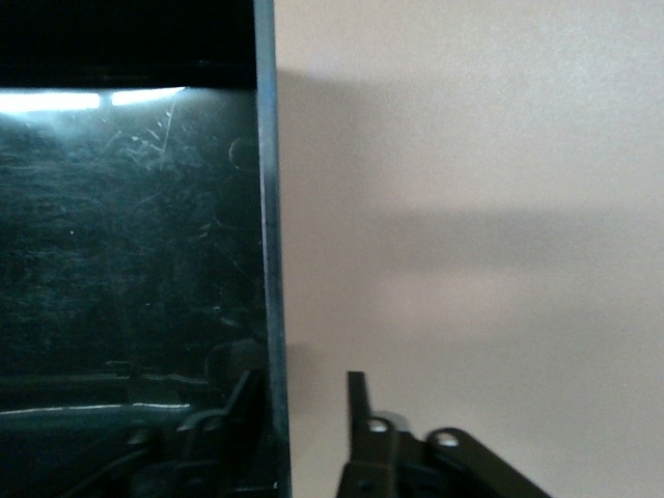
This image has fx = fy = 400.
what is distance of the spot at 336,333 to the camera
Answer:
0.202 meters
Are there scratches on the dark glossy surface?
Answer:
Yes, there are scratches and scuffs on it.
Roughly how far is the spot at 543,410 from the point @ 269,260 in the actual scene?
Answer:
0.199 meters
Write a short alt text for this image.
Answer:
A black gripper at the edge of a dark, shiny container beside a plain beige surface.
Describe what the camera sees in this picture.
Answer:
A dark, glossy, scratched container or panel with a raised edge fills the left side, with bright light reflected on it. The right side is a plain beige surface with soft shadows. Black gripper fingers with metal screws reach in from the bottom.
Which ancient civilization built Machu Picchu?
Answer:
The Inca
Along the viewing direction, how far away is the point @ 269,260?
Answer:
0.096 meters
